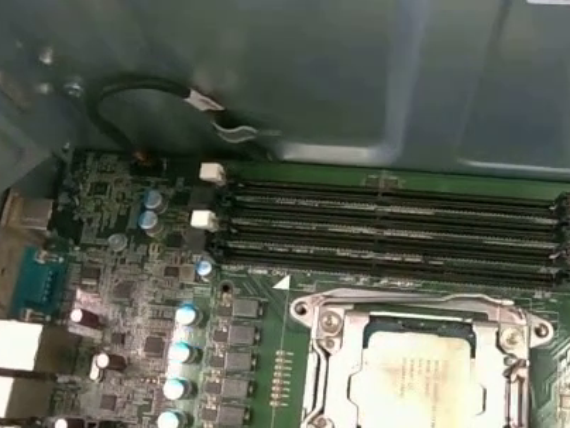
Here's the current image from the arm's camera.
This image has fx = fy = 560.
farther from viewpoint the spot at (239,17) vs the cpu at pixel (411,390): cpu at pixel (411,390)
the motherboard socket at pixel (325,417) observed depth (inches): 8
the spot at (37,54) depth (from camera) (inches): 8
